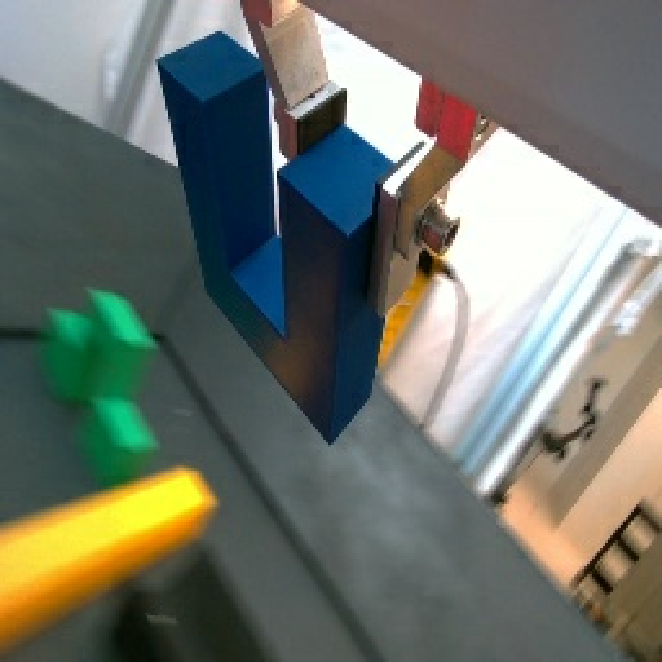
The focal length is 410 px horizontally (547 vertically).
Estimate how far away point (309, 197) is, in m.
0.119
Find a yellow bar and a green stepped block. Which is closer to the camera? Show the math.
Yellow bar: at (53, 562), depth ≈ 27.3 cm
Green stepped block: at (117, 443), depth ≈ 37.0 cm
Compare the depths: 27.3 < 37.0
Closer: yellow bar
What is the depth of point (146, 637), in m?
0.277
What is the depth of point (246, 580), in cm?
41.4
